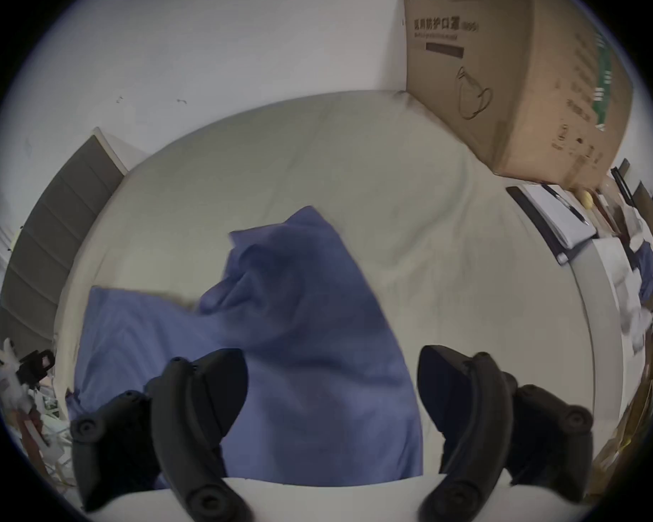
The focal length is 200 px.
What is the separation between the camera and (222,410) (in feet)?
0.206

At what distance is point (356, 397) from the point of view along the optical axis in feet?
0.478

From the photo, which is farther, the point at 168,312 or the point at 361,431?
the point at 168,312

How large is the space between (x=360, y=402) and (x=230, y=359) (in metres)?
0.119

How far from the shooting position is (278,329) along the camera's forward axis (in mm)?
183

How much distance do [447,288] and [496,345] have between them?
82 mm

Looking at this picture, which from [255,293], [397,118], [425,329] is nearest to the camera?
[425,329]

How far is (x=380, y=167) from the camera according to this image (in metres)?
0.292

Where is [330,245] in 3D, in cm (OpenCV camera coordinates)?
(0.4, -1.8, 22.5)

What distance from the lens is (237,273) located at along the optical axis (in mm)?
218

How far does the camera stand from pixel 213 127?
58.8cm

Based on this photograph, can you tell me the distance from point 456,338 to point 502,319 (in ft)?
0.209

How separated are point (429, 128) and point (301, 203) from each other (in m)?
0.368

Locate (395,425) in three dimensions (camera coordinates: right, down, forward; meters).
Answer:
(0.058, 0.139, 0.128)

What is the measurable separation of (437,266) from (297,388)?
18.4 centimetres

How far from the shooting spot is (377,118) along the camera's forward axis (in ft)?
1.337

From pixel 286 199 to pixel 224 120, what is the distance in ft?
2.219

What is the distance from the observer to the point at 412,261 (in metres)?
0.203

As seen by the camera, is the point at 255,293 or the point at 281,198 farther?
the point at 281,198

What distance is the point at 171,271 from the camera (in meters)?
0.242

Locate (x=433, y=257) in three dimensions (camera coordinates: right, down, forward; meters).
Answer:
(0.118, -0.004, 0.202)

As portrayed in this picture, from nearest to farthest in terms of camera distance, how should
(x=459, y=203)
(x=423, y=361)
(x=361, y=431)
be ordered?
(x=423, y=361)
(x=361, y=431)
(x=459, y=203)

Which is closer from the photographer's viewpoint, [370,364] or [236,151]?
[370,364]
